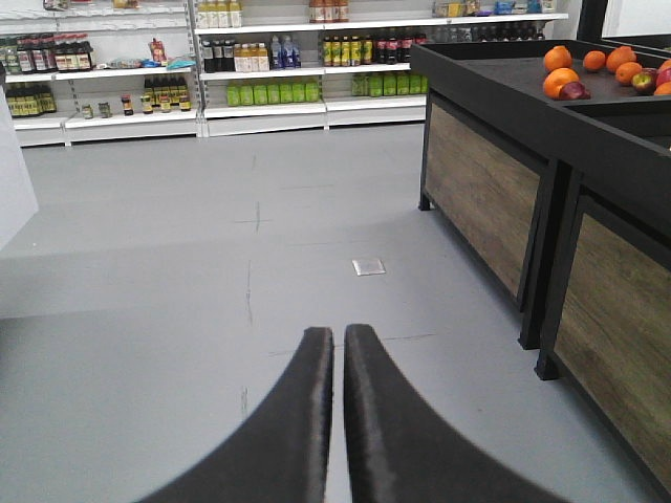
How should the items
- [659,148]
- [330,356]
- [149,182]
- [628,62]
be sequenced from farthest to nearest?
[149,182] → [628,62] → [659,148] → [330,356]

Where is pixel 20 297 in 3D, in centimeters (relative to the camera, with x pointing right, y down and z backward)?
(-116.6, 23.3, -195.6)

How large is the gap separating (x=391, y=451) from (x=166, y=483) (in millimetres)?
1327

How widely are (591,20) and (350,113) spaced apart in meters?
1.969

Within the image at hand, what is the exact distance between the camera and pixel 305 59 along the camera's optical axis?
412.3 cm

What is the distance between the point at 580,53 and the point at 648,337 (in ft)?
5.020

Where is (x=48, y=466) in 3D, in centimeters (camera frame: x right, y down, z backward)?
(-68.8, 56.3, -126.7)

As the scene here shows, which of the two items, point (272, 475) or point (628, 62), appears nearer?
point (272, 475)

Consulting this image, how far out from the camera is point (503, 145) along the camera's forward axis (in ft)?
5.176

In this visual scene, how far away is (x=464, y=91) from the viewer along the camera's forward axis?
5.524ft

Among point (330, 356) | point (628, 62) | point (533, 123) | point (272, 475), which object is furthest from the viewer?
point (628, 62)

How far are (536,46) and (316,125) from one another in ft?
6.428

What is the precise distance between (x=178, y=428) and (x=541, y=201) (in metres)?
1.119

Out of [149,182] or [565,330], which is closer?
[565,330]

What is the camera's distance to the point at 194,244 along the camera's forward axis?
2.294m

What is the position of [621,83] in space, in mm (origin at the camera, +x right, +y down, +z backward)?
(951, -501, -1728)

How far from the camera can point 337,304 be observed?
1840 mm

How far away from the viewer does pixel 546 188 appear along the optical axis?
1.342 metres

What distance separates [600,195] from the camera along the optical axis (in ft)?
3.780

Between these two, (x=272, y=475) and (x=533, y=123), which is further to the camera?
(x=533, y=123)

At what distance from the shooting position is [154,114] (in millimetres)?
3859

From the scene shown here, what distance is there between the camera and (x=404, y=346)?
63.65 inches

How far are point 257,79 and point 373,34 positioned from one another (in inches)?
37.67
